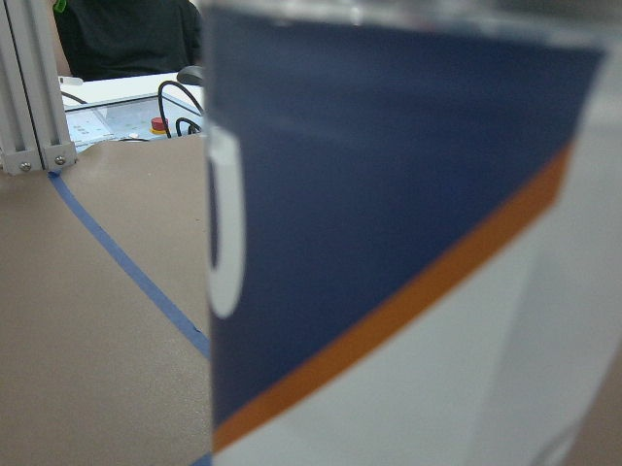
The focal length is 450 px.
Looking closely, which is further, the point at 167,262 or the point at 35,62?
the point at 35,62

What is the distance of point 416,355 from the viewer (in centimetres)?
13.9

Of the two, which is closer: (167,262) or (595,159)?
(595,159)

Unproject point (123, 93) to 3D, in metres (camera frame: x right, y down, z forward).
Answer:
(-0.432, -0.326, 1.040)

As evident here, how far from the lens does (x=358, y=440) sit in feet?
0.472

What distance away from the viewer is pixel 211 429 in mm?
238

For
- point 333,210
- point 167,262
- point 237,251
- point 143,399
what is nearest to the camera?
point 333,210

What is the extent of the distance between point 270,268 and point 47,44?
1.332 feet

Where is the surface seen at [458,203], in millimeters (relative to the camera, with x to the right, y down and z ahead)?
(44, -9, 136)

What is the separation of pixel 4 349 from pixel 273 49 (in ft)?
0.824

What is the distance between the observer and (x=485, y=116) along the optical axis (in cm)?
13.5

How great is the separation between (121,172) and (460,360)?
0.432m

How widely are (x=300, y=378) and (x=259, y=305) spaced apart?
2.7cm

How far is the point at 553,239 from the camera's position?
0.506 ft

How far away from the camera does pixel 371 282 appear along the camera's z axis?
133mm

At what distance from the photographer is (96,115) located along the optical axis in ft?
2.734

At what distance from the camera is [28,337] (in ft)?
0.920

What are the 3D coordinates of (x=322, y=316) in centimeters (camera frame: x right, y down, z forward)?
(0.3, 2.5, 13.7)

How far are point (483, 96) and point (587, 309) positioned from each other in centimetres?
9.6

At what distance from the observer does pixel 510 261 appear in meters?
0.146

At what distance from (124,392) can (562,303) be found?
224 mm

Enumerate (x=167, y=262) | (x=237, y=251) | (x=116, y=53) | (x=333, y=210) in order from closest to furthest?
(x=333, y=210)
(x=237, y=251)
(x=167, y=262)
(x=116, y=53)
